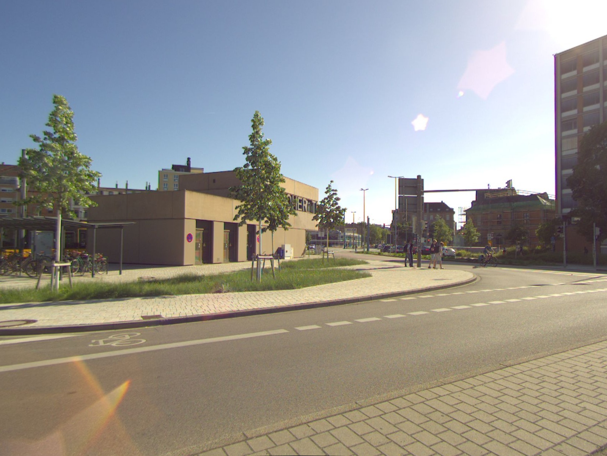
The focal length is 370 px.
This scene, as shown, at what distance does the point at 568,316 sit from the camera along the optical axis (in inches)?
283

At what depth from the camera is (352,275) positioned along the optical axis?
16377mm

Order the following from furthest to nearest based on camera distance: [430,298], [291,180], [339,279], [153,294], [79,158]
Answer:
1. [291,180]
2. [339,279]
3. [79,158]
4. [153,294]
5. [430,298]

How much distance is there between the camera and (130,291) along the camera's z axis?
10906 mm

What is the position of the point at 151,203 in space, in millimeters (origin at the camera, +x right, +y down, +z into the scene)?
(-9905, -1514, 24284)

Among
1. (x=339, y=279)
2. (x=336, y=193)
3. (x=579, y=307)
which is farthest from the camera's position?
(x=336, y=193)

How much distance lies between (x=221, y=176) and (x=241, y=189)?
19956 mm

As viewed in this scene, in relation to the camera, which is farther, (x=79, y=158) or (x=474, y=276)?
(x=474, y=276)

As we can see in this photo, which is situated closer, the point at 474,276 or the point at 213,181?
the point at 474,276

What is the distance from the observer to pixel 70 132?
38.3 ft

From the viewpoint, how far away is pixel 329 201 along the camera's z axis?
2655cm

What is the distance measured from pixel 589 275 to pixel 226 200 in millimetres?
21651

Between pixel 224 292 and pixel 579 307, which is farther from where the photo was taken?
pixel 224 292

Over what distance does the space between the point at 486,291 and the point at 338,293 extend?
4.55m

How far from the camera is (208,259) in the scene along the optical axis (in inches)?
1013

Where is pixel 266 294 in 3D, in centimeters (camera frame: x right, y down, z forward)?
(-100, 171, 993)

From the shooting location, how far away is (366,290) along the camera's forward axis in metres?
10.8

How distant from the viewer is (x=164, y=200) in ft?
77.6

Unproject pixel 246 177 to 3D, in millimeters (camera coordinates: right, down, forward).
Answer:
(-2201, -1862, 14413)

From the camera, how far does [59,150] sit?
11.5 meters

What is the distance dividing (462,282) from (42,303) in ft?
43.6

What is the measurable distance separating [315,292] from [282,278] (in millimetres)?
2389

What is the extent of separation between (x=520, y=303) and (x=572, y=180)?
1884 inches
